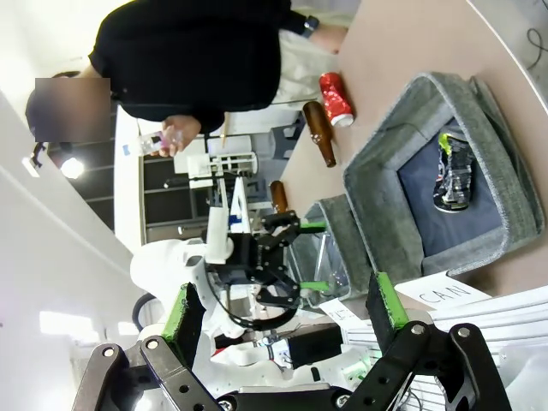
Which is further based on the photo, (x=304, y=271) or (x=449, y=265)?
(x=304, y=271)

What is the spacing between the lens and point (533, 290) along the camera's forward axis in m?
0.283

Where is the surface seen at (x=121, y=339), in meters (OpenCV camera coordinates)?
(-2.062, 1.683, 3.492)

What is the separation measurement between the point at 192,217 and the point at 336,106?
520.9cm

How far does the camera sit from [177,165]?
18.630ft

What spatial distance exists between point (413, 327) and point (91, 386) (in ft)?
0.350

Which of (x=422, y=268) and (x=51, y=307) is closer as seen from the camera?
(x=422, y=268)

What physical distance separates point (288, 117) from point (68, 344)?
10.110ft

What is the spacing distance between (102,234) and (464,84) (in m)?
4.295

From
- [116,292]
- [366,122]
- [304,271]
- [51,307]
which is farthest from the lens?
[116,292]

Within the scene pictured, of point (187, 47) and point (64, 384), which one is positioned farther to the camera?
point (64, 384)

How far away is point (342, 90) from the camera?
0.678 m

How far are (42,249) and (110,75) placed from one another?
2146 millimetres

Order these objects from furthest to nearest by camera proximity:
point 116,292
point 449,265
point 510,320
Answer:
point 116,292, point 449,265, point 510,320

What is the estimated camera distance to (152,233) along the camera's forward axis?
538.2cm

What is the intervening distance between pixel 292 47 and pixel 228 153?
414.8 centimetres

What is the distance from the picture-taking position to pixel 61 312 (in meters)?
2.177

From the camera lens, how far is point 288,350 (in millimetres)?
1842

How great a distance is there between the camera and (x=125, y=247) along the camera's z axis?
4.654 meters

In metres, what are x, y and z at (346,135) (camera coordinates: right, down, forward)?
(0.161, -0.178, 0.707)

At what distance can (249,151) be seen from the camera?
4.907m

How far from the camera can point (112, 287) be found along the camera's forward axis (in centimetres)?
370.1

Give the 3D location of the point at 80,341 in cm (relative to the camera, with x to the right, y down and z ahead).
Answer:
(-187.7, 123.1, 235.0)
